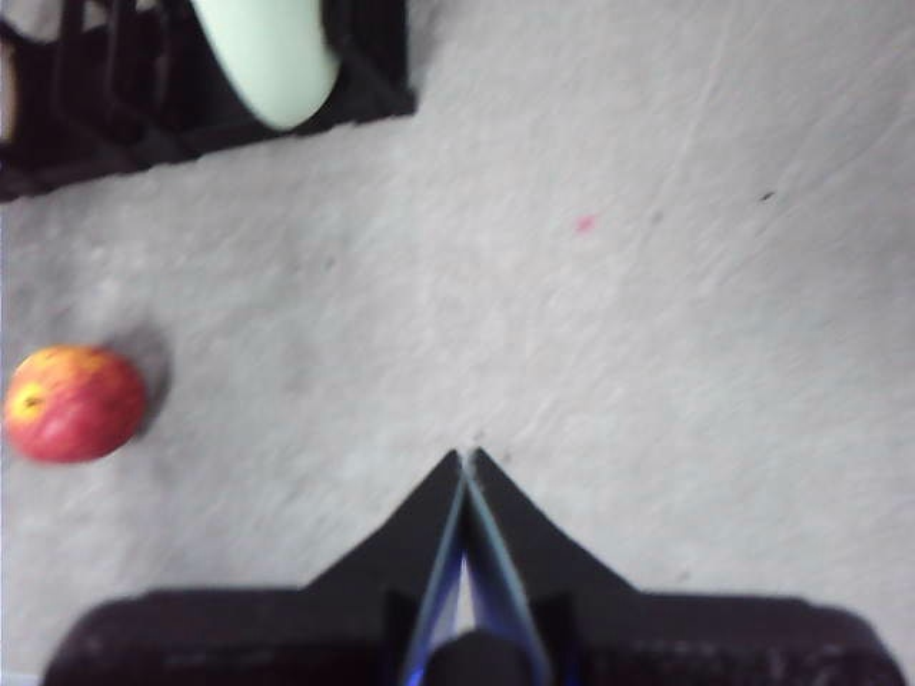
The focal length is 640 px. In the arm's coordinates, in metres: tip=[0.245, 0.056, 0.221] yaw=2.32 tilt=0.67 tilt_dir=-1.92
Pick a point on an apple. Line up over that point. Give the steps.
Apple: at (76, 405)
Spot straight below the gripper: (607, 477)
Offset right in the image ≈ -0.301 m
Offset up in the image ≈ 0.039 m
Image right, in the arm's axes = (cos(yaw), sin(yaw)) = (cos(2.32), sin(2.32)) = (-0.681, 0.732)
Image up, in the arm's axes = (-sin(yaw), cos(yaw)) = (-0.732, -0.681)
Move = offset right · image right + offset up · image up = -0.301 · (-0.681, 0.732) + 0.039 · (-0.732, -0.681) = (0.176, -0.247) m
Goal = tip + move = (0.245, 0.056) + (0.176, -0.247) = (0.421, -0.191) m
Length of the move = √(0.176² + (-0.247)²) = 0.303 m
Lined up to begin with (within 0.02 m)? 0.303 ≥ 0.02, so no
